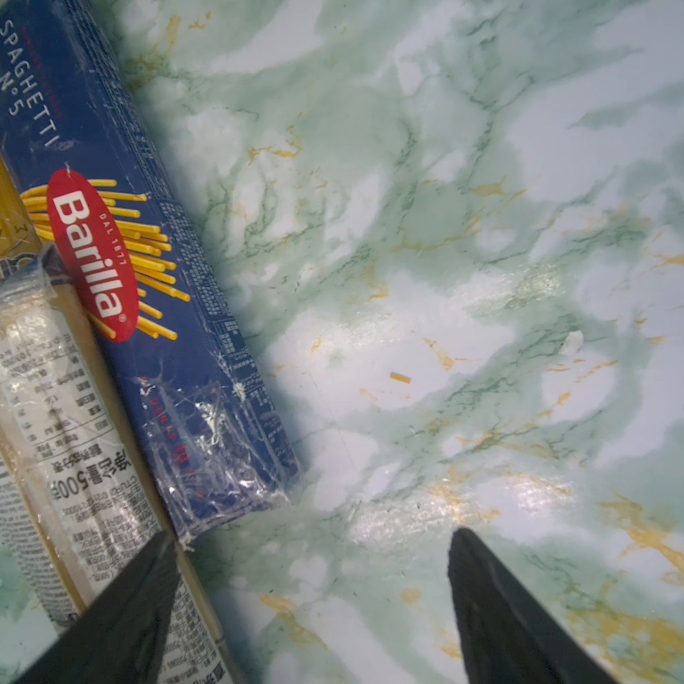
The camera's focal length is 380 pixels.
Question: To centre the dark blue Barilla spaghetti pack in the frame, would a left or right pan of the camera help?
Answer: Left.

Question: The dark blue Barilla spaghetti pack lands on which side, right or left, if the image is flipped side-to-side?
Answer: Right.

